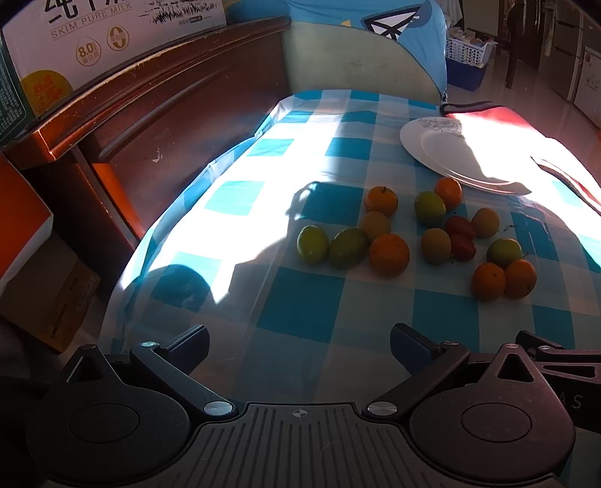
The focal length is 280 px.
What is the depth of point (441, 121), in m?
0.357
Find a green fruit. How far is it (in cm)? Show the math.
Pixel: (311, 243)
Opposite edges: (312, 225), (312, 265)
Apparent size = 265 - 225 = 40 px
True size ≈ 3.2 cm
Distance from the camera = focal length × true size / apparent size = 280 × 3.2 / 40 = 22.4 cm
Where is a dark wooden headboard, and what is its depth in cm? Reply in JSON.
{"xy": [115, 155], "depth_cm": 19.0}
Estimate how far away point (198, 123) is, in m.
0.283
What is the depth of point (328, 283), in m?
0.219
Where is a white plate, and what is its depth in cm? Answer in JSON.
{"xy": [483, 161], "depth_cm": 29.5}
